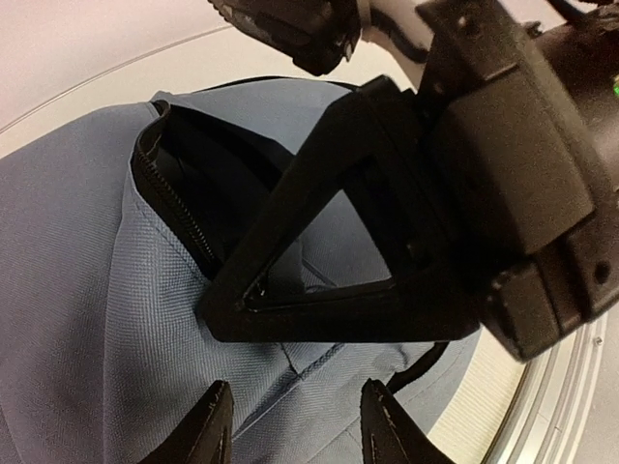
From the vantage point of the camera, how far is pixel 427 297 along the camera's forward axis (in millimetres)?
72

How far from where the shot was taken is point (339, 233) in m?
0.20

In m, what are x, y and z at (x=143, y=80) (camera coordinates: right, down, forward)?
(-0.248, -0.229, 0.444)

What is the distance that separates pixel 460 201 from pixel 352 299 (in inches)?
1.53

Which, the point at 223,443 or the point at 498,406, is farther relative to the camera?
the point at 498,406

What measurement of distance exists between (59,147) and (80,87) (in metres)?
0.39

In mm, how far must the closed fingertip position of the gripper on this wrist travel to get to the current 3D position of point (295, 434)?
46

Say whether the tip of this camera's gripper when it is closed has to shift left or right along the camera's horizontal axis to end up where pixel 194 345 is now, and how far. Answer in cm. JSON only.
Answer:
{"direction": "left", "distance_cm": 3.7}

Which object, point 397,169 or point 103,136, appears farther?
point 103,136

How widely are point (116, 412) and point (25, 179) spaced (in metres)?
0.14

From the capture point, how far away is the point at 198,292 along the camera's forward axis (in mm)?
108

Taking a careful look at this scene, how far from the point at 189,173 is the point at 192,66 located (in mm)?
382

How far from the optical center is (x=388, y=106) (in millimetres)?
70

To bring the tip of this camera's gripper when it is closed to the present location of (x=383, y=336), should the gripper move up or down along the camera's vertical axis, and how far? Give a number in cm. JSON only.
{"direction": "up", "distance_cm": 2.3}

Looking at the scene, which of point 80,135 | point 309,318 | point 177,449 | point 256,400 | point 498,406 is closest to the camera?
point 177,449

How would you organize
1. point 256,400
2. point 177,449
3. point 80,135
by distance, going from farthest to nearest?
1. point 80,135
2. point 256,400
3. point 177,449

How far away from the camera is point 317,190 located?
0.08 meters

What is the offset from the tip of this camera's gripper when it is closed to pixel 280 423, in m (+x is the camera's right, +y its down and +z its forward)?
(-0.009, 0.030, 0.025)

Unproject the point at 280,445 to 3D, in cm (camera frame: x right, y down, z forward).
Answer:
(-0.9, 9.2, 11.8)

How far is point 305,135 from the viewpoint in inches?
9.70

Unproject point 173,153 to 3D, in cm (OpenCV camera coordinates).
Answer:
(-8.1, -4.6, 19.5)

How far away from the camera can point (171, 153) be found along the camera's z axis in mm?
195

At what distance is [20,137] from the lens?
13.71 inches

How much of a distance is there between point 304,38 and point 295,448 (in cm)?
16.1

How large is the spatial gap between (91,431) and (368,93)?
167 mm

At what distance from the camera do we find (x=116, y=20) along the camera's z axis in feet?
1.43

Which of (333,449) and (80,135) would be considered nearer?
(333,449)
